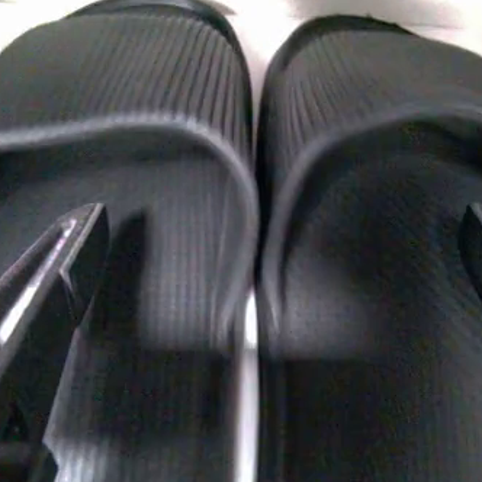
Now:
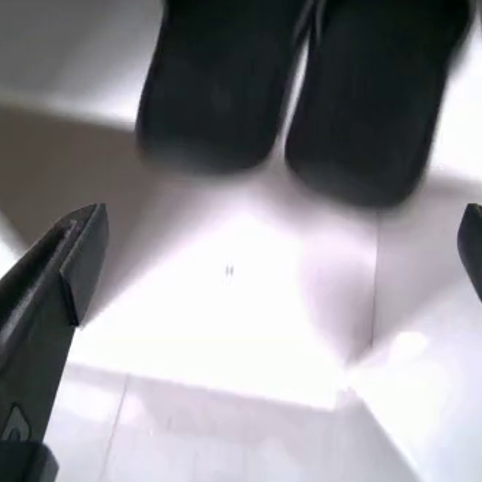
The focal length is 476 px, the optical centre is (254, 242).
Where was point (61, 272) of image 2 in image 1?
on the gripper
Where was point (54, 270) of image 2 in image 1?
on the gripper
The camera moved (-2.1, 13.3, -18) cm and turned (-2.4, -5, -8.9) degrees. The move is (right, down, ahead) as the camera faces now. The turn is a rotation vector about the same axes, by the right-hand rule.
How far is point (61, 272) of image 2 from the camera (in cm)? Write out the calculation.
In image 1: it moves with the camera, so can't triangulate
Depth by eye ≈ 9.7 cm
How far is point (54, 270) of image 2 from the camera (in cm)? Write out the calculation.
In image 1: it moves with the camera, so can't triangulate
Depth by eye ≈ 9.6 cm
